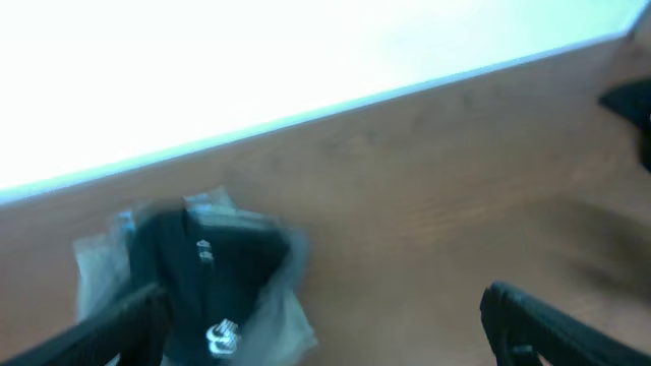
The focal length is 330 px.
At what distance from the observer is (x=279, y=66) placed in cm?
60.9

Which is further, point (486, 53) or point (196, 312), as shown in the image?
point (486, 53)

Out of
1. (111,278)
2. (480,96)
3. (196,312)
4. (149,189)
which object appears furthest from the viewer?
(480,96)

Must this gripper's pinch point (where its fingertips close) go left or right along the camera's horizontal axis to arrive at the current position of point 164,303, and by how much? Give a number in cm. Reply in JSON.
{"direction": "left", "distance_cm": 4.6}

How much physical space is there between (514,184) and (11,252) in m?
0.85

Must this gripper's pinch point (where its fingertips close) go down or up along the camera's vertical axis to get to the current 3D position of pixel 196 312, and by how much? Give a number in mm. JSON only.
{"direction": "down", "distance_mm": 109}

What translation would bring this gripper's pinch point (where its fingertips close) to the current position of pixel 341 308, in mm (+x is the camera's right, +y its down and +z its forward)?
(19, 142, 368)

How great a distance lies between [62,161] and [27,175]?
0.223ft

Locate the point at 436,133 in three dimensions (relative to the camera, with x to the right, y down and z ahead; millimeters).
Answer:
(219, -101, 667)

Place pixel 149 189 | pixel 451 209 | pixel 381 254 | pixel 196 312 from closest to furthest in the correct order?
pixel 196 312 → pixel 381 254 → pixel 451 209 → pixel 149 189

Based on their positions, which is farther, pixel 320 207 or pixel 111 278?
pixel 320 207

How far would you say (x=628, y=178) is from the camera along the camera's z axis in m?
0.59

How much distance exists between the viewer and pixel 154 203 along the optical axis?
57.8 cm

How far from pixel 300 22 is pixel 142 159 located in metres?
0.40

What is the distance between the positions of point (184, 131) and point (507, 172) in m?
0.61

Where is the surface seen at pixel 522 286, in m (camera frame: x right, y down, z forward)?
(0.281, 0.149, 0.475)

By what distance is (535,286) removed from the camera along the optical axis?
47.5cm

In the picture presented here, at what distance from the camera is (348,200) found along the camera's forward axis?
1.880 feet

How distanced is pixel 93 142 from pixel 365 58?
21.13 inches

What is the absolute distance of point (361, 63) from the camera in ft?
2.19

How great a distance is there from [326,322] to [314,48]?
0.47 meters

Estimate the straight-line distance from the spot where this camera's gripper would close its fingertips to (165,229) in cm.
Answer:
37.7

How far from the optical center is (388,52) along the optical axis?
0.67 metres

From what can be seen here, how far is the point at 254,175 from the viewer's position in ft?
2.00

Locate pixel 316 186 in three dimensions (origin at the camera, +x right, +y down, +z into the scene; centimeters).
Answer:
(-2.0, 0.6, 59.3)

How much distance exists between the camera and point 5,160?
565mm
